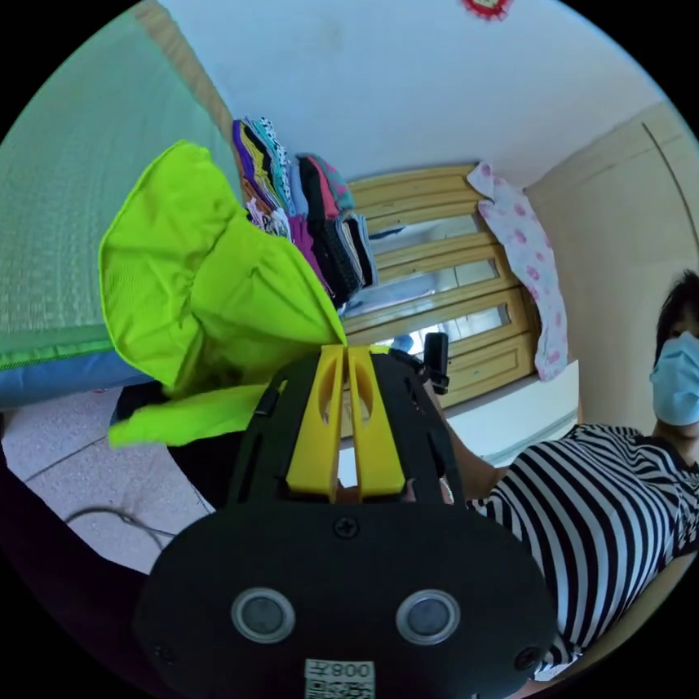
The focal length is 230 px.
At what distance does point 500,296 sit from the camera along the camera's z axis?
160.7 centimetres

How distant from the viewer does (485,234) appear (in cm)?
153.2

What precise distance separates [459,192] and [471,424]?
188.7 centimetres

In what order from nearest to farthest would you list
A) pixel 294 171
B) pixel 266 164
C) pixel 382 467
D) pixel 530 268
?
pixel 382 467 < pixel 266 164 < pixel 294 171 < pixel 530 268

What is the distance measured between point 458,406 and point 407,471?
6.368ft

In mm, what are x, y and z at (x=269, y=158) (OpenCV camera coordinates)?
(-308, -747, 686)

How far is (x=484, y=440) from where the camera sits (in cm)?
170.1

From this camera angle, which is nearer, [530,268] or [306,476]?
[306,476]

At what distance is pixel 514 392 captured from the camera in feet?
5.361

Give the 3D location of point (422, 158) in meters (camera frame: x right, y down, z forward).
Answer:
(0.568, -1.485, 1.382)

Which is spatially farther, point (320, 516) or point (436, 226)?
point (436, 226)

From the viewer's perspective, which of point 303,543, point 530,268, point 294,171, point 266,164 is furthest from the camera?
point 530,268

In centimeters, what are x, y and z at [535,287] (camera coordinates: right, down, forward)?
(146.1, -49.3, 142.7)

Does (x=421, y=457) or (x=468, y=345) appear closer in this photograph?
(x=421, y=457)

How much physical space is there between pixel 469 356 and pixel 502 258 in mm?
858

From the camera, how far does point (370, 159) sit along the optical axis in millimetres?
1320

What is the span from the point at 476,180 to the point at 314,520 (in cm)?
226.5

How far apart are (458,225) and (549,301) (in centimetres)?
95.5

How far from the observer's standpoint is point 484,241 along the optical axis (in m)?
1.549

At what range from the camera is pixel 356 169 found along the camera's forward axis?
140.2 centimetres

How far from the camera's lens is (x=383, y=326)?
171.5 cm

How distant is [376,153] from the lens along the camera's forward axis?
126.5cm

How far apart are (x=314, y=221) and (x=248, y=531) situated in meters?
1.403
